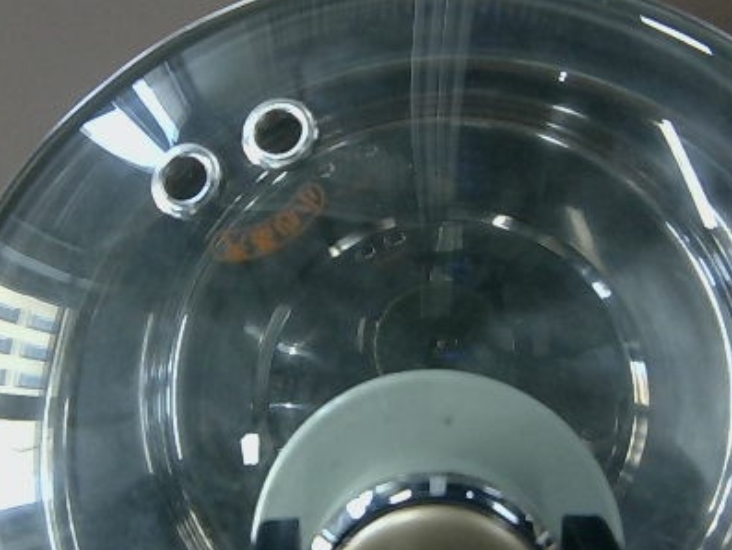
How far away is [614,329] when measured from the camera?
0.229 metres

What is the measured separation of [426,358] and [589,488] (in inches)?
3.29

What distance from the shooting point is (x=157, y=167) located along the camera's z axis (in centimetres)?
20.5

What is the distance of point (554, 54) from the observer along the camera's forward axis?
0.643 feet

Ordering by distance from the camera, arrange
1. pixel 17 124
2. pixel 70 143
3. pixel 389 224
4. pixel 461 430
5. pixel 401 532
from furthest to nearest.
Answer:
pixel 17 124 → pixel 389 224 → pixel 70 143 → pixel 461 430 → pixel 401 532

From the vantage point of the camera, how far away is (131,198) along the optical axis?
0.679 feet

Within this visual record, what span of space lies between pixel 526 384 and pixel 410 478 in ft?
0.324

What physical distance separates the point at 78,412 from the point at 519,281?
120 mm

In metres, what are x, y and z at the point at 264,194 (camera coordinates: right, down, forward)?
(-0.026, -0.021, 0.220)

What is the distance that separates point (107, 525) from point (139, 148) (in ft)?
0.318

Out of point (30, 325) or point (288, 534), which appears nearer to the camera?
point (288, 534)

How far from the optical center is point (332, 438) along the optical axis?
0.158 m

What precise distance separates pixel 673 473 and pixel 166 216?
14.9 centimetres

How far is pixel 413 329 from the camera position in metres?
0.235

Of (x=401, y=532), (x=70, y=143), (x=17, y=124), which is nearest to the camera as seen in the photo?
(x=401, y=532)

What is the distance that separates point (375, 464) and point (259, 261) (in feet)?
0.296

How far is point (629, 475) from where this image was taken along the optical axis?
231mm

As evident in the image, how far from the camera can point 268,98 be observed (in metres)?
0.203

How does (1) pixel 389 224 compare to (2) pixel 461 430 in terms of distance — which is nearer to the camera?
(2) pixel 461 430

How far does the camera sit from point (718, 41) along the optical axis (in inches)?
7.04

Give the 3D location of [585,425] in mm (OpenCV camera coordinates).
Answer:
(60, 41, 233)

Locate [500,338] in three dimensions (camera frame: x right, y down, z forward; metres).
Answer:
(0.037, 0.017, 0.232)

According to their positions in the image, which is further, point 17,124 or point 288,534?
point 17,124
